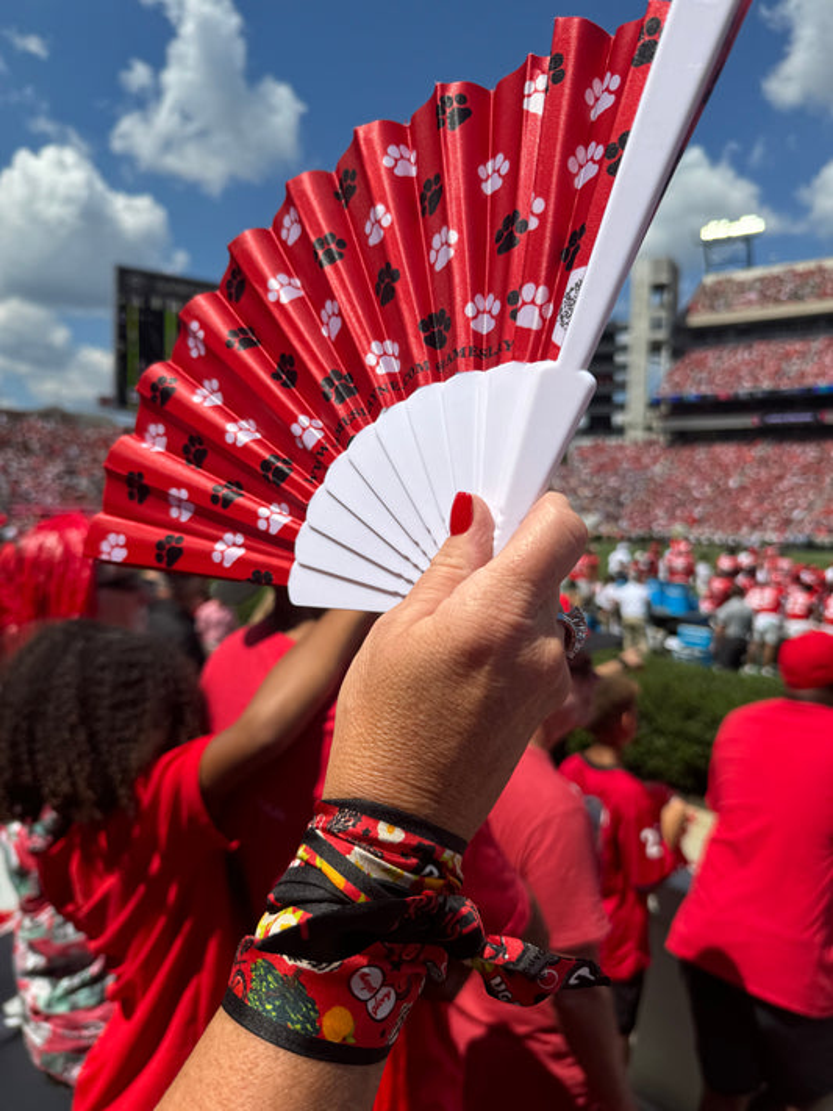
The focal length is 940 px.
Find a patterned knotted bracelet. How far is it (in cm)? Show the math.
Position in the image: (374, 938)
Edges: (233, 966), (596, 966)
Size in the image = 596 − 233 = 363 px
True size ≈ 13.0 cm
Distance = focal length × true size / size in the image = 940 × 13.0 / 363 = 33.7 cm
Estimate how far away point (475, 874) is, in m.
0.483
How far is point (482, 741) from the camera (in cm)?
34.2
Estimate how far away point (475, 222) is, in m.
0.461
